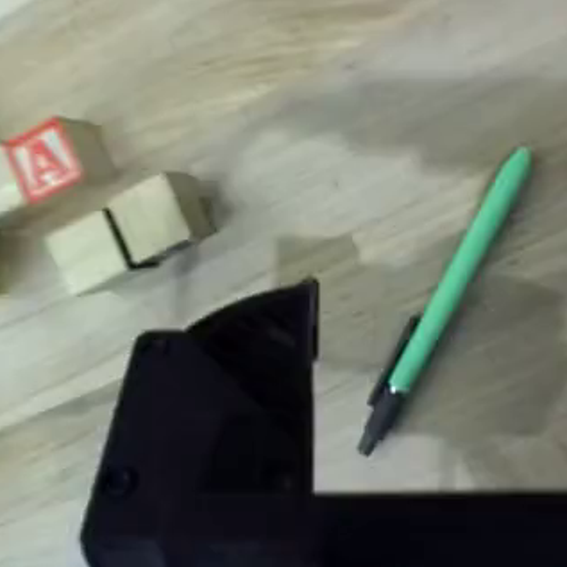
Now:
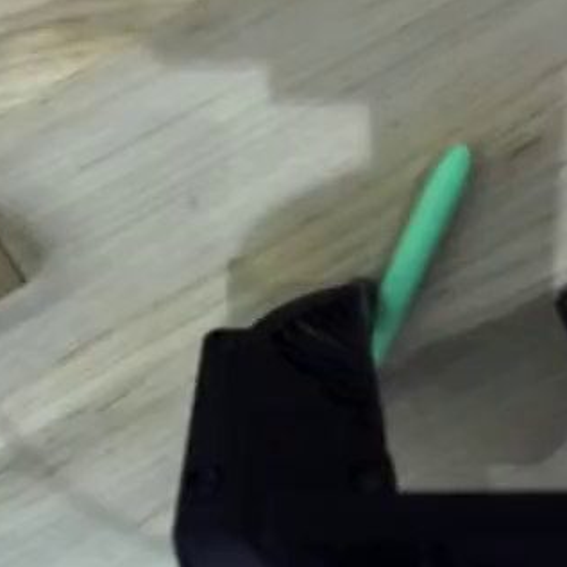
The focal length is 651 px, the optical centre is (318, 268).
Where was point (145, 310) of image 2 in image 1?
[294, 258]
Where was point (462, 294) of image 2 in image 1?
[528, 265]
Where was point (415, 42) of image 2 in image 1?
[503, 78]
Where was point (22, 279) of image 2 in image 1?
[214, 229]
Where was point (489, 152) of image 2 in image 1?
[553, 159]
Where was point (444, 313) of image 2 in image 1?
[514, 279]
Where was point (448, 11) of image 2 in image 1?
[528, 58]
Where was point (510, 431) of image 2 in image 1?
[563, 380]
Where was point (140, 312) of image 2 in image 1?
[290, 259]
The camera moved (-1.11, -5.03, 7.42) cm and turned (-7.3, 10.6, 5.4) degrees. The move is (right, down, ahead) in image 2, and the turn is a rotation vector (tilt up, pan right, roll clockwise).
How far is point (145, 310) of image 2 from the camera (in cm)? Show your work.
Same point in image 1: (294, 258)
Lens distortion: small
Without the rotation = (294, 258) rotated by (7.3, -10.6, -5.4) degrees = (165, 181)
Disparity in y = 181 − 310 = -129 px
Pixels from centre = 181 − 268 = -87 px
Depth = (focal length × move down − pixels from centre × move ahead) ÷ disparity = (651 × (-5.03) − (-87) × 7.42) ÷ (-129) = (-3274.53 − (-645.54)) ÷ (-129) = -2628.99 ÷ (-129) = 20.4 cm
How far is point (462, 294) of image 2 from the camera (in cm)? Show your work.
Same point in image 1: (528, 265)
Lens distortion: small
Without the rotation = (528, 265) rotated by (7.3, -10.6, -5.4) degrees = (398, 170)
Disparity in y = 170 − 294 = -124 px
Pixels from centre = 170 − 268 = -98 px
Depth = (focal length × move down − pixels from centre × move ahead) ÷ disparity = (651 × (-5.03) − (-98) × 7.42) ÷ (-124) = (-3274.53 − (-727.16)) ÷ (-124) = -2547.37 ÷ (-124) = 20.5 cm
